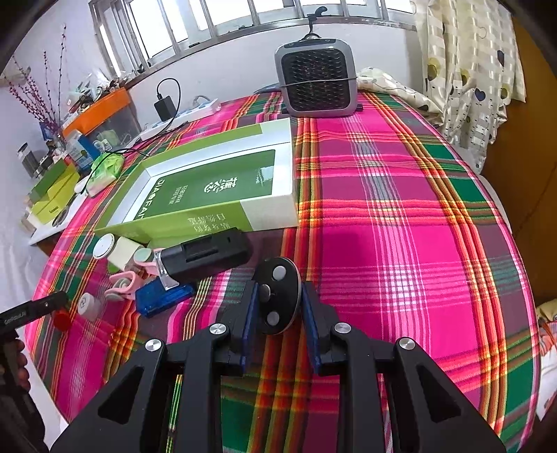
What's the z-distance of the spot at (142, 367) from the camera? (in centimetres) 5.0
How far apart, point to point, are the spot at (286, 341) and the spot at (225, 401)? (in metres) 0.056
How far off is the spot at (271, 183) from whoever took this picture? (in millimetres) 212
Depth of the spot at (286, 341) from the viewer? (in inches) 4.6
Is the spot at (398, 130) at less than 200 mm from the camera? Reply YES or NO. NO
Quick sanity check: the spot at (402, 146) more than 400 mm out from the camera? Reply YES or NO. NO
